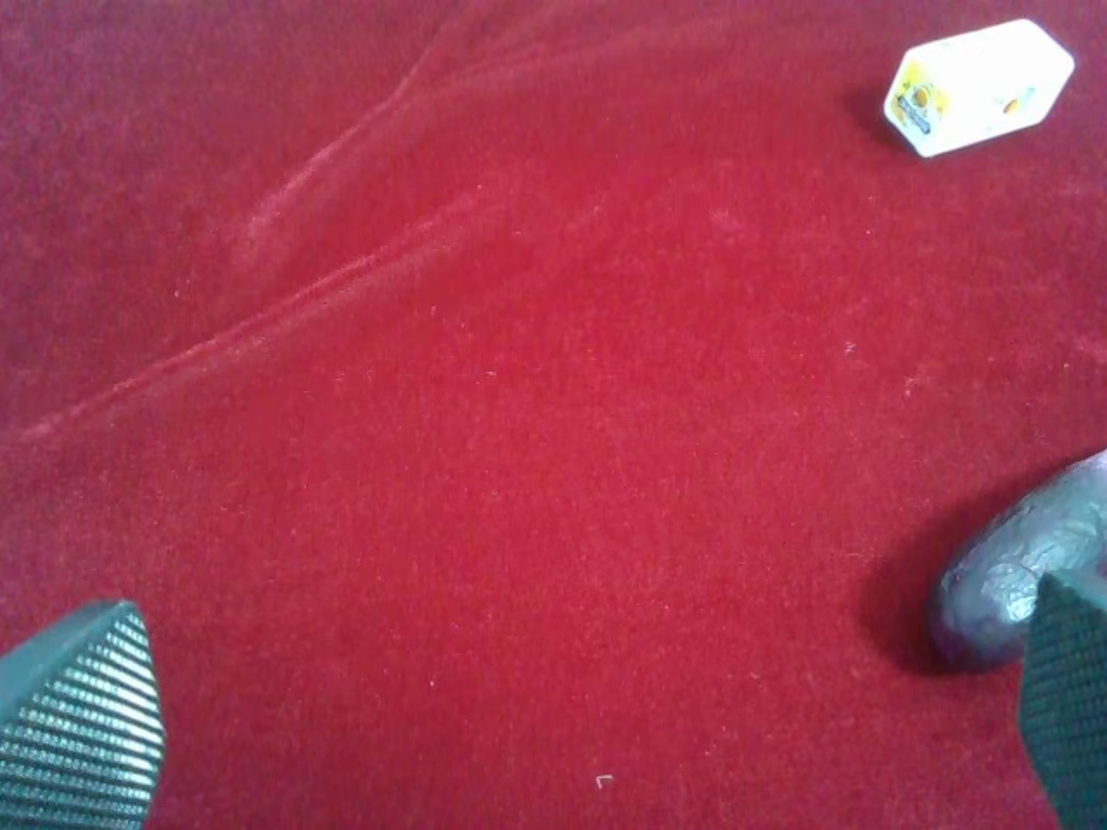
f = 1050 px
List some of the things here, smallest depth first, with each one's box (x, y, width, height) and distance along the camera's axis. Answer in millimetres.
dark purple eggplant: [929, 450, 178, 221], 369 mm
white yellow box: [884, 19, 190, 138], 518 mm

